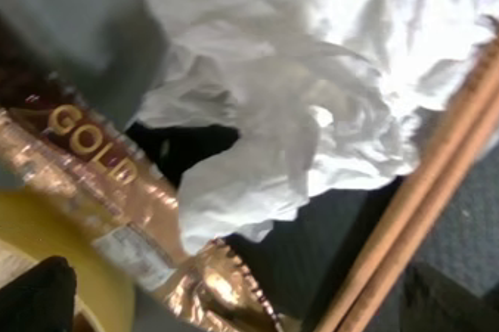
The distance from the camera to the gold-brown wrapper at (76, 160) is 15 centimeters.
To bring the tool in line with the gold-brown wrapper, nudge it left.
